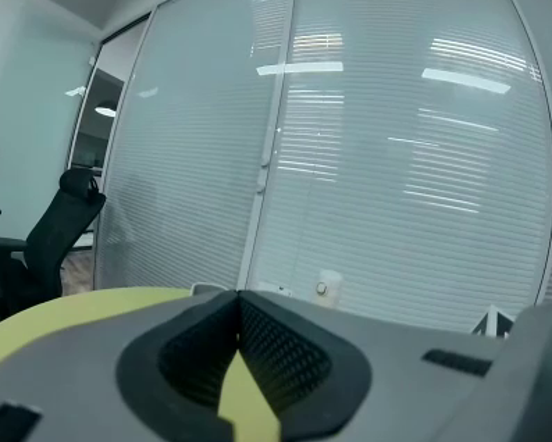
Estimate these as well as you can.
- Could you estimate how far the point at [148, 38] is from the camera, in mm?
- 897 millimetres
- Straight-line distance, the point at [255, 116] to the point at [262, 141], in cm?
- 11.0 centimetres
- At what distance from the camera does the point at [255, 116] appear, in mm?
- 730 millimetres
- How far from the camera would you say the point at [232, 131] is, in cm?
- 75.7 centimetres
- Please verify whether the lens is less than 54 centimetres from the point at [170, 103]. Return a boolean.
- False
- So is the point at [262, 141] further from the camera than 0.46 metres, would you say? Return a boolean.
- True
